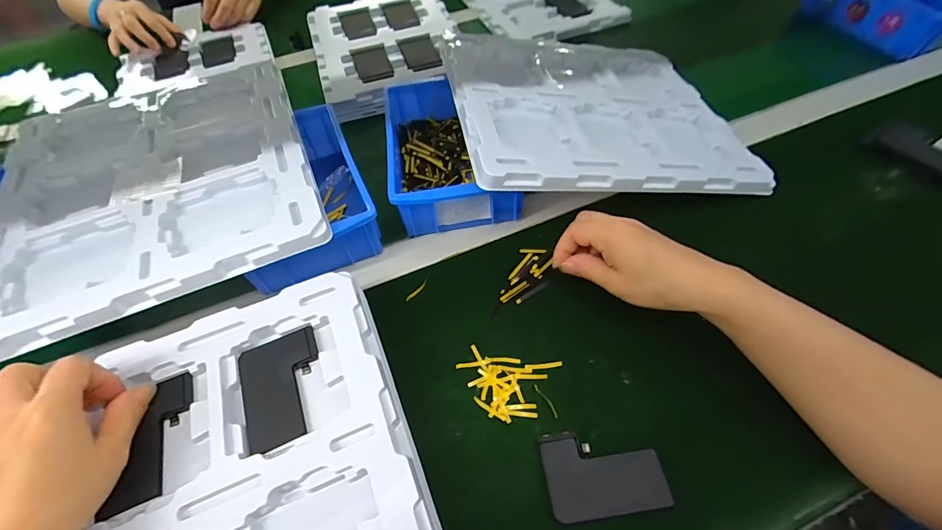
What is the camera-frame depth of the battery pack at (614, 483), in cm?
28.4
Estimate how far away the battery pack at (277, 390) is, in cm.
29.9
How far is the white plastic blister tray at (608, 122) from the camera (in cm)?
48.4
